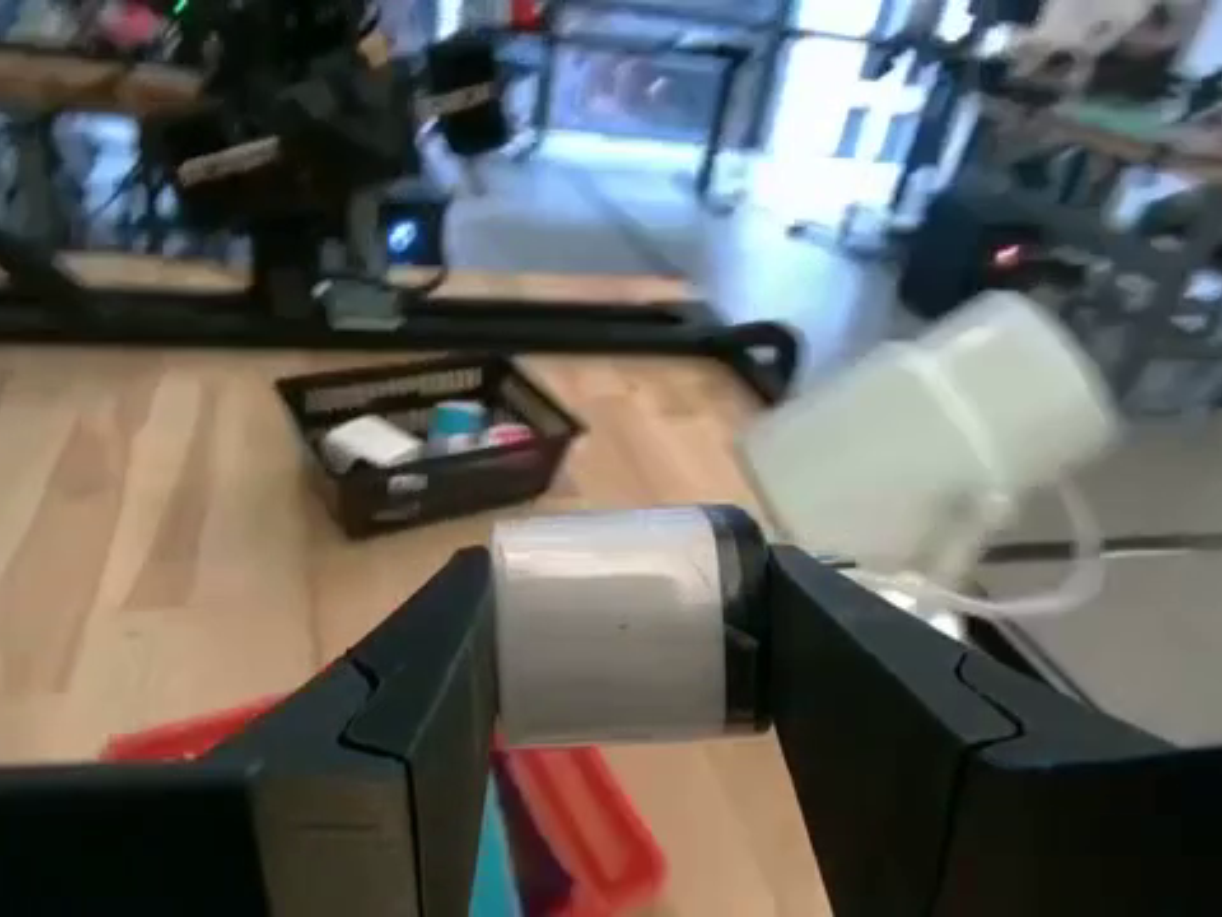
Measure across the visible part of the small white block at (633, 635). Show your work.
True size ~ 3.0 cm
Edges: (626, 509), (639, 743)
Apparent size = sqrt((639 - 626)**2 + (743 - 509)**2) = 234 px
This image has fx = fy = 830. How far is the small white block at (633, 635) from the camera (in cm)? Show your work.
Distance = focal length * true size / apparent size = 830 * 3.0 / 234 = 10.6 cm
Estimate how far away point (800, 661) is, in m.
0.087
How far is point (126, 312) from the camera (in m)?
0.596
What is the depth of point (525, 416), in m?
0.533
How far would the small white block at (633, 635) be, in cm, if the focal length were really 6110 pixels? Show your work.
Distance = focal length * true size / apparent size = 6110 * 3.0 / 234 = 78.3 cm
